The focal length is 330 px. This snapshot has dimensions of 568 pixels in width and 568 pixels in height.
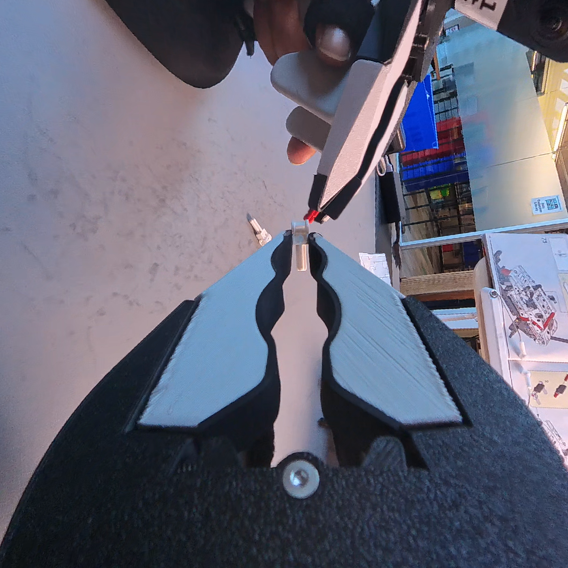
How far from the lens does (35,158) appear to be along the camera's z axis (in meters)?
0.128

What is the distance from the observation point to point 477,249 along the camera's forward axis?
446.3cm

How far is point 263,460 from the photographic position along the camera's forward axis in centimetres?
22.6

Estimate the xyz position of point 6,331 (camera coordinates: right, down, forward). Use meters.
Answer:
(-0.093, 0.015, 0.118)

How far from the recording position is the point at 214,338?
0.085 meters

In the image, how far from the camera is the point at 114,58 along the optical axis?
158mm

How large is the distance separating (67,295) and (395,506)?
135 mm

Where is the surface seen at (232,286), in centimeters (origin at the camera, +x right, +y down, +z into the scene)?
(-1.5, 0.0, 10.2)

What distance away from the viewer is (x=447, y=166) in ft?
15.028

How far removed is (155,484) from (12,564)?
2.0 cm

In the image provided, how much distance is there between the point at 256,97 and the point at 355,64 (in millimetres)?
155

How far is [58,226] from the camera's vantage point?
13.3cm

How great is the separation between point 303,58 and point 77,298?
0.149 meters

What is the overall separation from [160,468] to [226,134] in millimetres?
216

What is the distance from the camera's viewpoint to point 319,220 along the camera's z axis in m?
0.159

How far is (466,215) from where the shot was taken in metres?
4.369

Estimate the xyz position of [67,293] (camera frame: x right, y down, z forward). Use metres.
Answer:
(-0.084, 0.003, 0.134)
